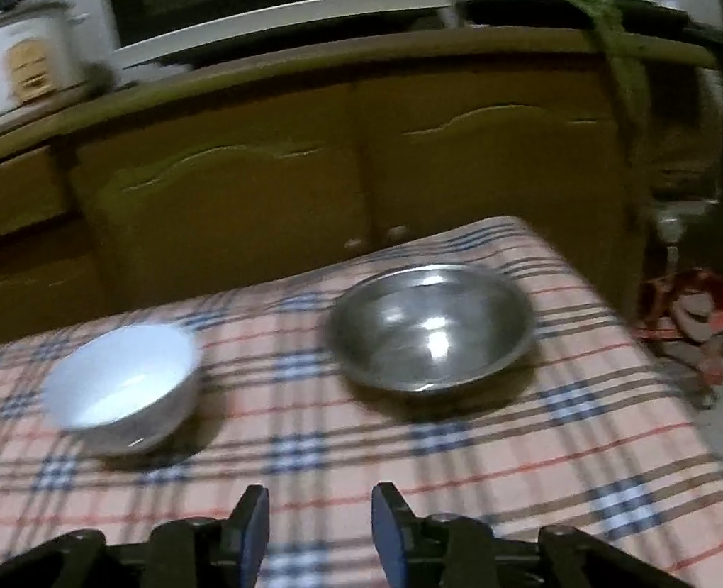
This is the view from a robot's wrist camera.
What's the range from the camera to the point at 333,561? 0.261 m
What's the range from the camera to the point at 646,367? 0.360 m
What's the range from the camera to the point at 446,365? 0.395 m
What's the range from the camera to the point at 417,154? 0.666 m
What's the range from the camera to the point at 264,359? 0.439 m
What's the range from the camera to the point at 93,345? 0.414 m
